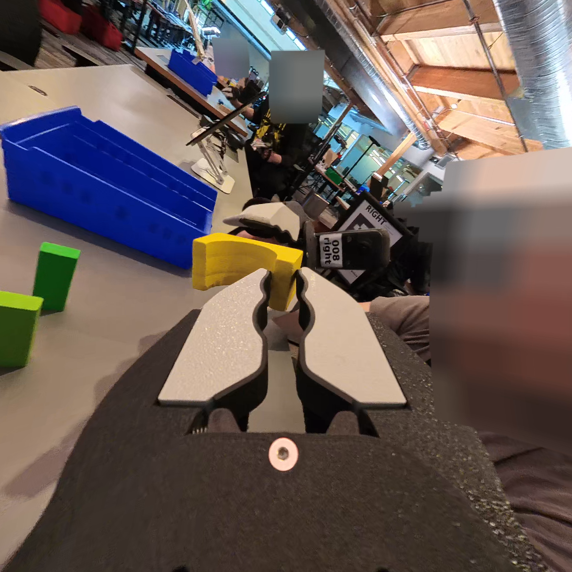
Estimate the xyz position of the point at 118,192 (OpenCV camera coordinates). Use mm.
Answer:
(-247, -138, 353)

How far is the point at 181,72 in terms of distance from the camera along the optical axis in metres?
1.569

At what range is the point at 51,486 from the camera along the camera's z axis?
200 mm

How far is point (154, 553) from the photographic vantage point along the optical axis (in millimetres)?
38

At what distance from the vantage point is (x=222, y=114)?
1.686 meters

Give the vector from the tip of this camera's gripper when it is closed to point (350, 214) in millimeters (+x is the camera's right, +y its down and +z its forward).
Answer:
(251, -268, 784)

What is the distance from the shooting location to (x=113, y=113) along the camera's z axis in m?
0.808

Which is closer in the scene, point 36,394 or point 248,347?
point 248,347

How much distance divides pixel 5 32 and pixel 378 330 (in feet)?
5.283

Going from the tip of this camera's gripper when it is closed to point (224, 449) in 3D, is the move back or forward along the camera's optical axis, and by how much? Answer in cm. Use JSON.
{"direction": "back", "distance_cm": 9.5}

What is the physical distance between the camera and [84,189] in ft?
1.139

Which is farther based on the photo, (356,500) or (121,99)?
(121,99)

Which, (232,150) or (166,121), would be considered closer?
(166,121)

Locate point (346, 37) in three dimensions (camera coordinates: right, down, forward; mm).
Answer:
(1177, -4820, 4659)

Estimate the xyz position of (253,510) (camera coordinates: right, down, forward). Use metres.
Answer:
(-0.006, 0.039, 0.042)

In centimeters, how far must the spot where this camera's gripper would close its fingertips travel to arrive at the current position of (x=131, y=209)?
35.1

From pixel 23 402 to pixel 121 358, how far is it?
0.087 meters

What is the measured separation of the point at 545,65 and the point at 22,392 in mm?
3619

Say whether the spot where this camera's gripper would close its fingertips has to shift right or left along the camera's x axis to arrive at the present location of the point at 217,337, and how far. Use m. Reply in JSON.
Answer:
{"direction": "left", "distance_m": 0.022}

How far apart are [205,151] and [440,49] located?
20.004 ft

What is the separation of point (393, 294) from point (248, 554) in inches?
80.43

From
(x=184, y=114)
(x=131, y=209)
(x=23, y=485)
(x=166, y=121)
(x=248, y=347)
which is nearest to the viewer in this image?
(x=248, y=347)

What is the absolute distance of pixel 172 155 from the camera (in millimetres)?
884

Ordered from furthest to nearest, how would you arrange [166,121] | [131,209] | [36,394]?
[166,121] → [131,209] → [36,394]

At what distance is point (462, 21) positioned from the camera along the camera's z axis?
119.94 inches

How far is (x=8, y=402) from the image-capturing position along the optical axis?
0.217m

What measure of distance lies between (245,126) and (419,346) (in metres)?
2.082
